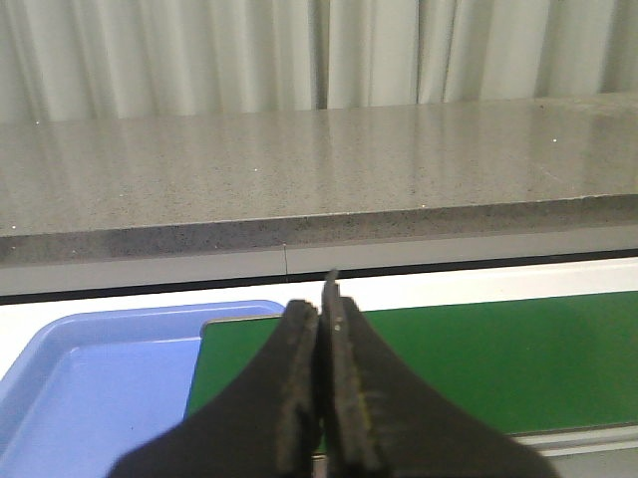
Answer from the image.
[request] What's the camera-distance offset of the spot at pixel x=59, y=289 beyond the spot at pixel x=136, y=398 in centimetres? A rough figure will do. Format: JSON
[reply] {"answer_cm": 16}
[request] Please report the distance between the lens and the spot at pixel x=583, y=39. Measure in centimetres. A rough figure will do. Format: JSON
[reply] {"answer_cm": 121}
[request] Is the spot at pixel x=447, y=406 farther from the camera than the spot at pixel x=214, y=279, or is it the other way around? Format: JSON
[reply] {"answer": "spot at pixel x=214, y=279"}
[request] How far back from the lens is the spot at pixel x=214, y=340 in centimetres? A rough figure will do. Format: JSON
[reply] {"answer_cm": 43}
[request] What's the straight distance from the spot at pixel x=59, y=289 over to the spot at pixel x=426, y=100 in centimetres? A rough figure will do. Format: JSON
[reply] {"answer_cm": 92}
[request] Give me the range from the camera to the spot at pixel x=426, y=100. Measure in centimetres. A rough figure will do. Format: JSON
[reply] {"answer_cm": 121}
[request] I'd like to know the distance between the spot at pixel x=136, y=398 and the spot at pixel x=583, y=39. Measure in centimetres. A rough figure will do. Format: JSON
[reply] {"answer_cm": 126}
